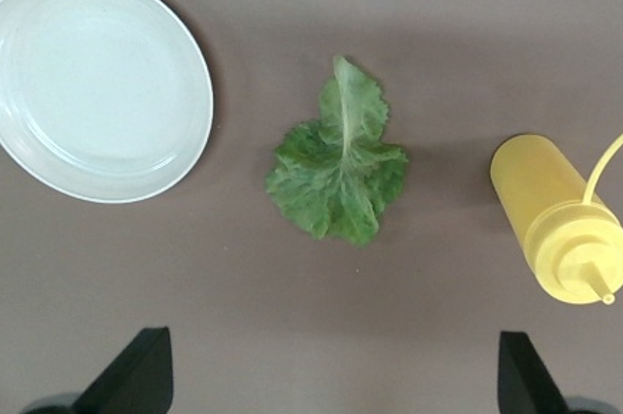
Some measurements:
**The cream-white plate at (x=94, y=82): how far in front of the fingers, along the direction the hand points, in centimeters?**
Something like 32.3 centimeters.

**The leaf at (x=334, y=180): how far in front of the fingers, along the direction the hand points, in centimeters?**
Something like 32.1 centimeters.

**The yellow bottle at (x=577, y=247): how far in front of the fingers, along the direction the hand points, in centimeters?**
Something like 16.4 centimeters.

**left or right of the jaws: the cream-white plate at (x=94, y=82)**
left

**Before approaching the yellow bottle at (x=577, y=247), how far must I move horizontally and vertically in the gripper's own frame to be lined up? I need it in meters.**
The gripper should go 0.131 meters right and 0.022 meters down.

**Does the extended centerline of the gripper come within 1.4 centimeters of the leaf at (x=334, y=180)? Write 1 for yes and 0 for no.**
0

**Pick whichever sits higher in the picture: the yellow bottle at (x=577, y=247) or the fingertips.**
In the picture, the yellow bottle at (x=577, y=247) appears higher than the fingertips.

